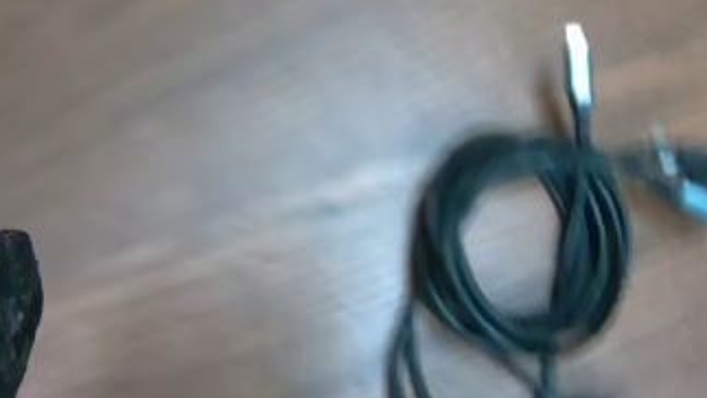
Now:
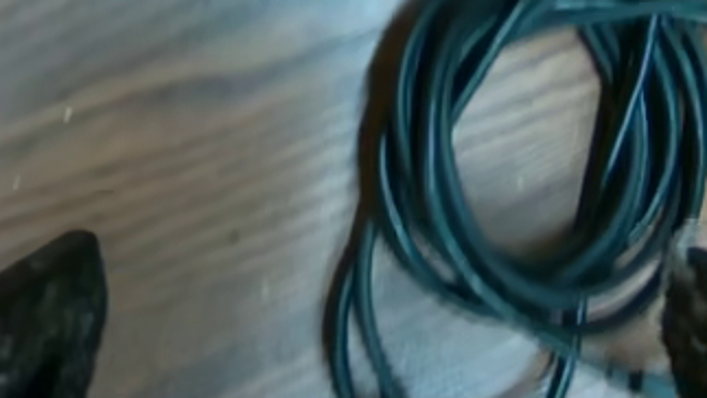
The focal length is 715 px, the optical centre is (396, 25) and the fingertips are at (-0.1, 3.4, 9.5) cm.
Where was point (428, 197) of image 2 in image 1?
[451, 277]
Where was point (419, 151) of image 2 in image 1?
[444, 252]
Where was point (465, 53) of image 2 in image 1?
[472, 188]
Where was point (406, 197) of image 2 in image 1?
[439, 278]
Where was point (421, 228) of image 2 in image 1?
[450, 294]
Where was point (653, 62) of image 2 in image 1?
[585, 192]
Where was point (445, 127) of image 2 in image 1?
[460, 233]
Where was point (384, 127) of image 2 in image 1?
[423, 240]
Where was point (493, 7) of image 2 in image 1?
[485, 163]
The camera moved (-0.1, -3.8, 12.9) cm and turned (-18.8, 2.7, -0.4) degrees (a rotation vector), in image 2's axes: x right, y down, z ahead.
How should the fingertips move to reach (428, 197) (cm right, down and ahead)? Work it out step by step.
In image 1: (451, 277)
Lens distortion: small
With the camera's turn undone = (451, 277) rotated by (18.8, -2.7, 0.4) degrees = (414, 33)
Parallax in y = 33 - 197 = -164 px
Pixels from centre = 33 - 25 = 8 px
Depth = (focal length * move down - pixels from centre * move ahead) / parallax = (715 * (-3.8) - 8 * 12.9) / (-164) = (-2717 - 103.2) / (-164) = -2820.2 / (-164) = 17.2 cm
Right of the camera = (x - centre x) * depth / focal length = (428 - 396) * 17.2 / 715 = 0.8 cm
Down from the camera = (y - centre y) * depth / focal length = (197 - 25) * 17.2 / 715 = 4.1 cm
Offset = (right, down, depth) - fingertips = (0.8, 4.1, 17.2) - (-0.1, 3.4, 9.5) = (0.9, 0.7, 7.7) cm
Between the fingers? no
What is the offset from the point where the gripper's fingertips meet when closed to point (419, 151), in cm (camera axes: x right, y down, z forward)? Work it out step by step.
In image 1: (444, 252)
Lens distortion: small
With the camera's turn undone = (444, 252) rotated by (18.8, -2.7, 0.4) degrees = (408, 10)
Parallax in y = 10 - 151 = -141 px
Pixels from centre = 10 - 25 = -15 px
Depth = (focal length * move down - pixels from centre * move ahead) / parallax = (715 * (-3.8) - (-15) * 12.9) / (-141) = (-2717 - (-193.5)) / (-141) = -2523.5 / (-141) = 17.9 cm
Right of the camera = (x - centre x) * depth / focal length = (419 - 396) * 17.9 / 715 = 0.6 cm
Down from the camera = (y - centre y) * depth / focal length = (151 - 25) * 17.9 / 715 = 3.2 cm
Offset = (right, down, depth) - fingertips = (0.6, 3.2, 17.9) - (-0.1, 3.4, 9.5) = (0.7, -0.2, 8.4) cm
Between the fingers? no
